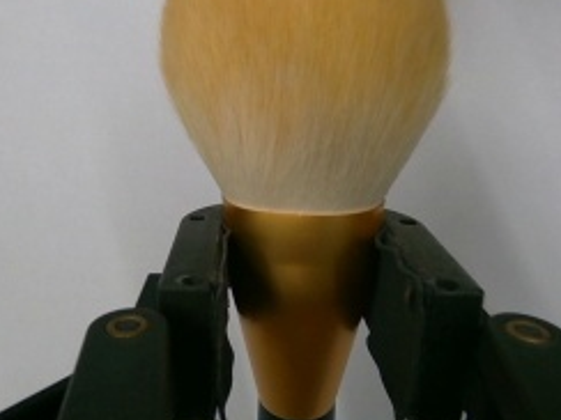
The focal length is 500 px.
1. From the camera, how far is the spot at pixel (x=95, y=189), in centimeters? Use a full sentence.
Looking through the camera, the spot at pixel (x=95, y=189) is about 17.6 centimeters away.
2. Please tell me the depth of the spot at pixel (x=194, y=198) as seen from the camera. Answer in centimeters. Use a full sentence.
From where the picture was taken, the spot at pixel (x=194, y=198) is about 17.7 centimeters away.
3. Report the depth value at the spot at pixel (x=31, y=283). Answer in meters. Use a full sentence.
From the lens, the spot at pixel (x=31, y=283) is about 0.167 meters away.
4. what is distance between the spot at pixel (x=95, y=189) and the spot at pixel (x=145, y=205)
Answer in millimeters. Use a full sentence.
The 3D distance between the spot at pixel (x=95, y=189) and the spot at pixel (x=145, y=205) comes to 20 millimeters.
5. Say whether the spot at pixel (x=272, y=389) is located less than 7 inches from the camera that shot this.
Yes.
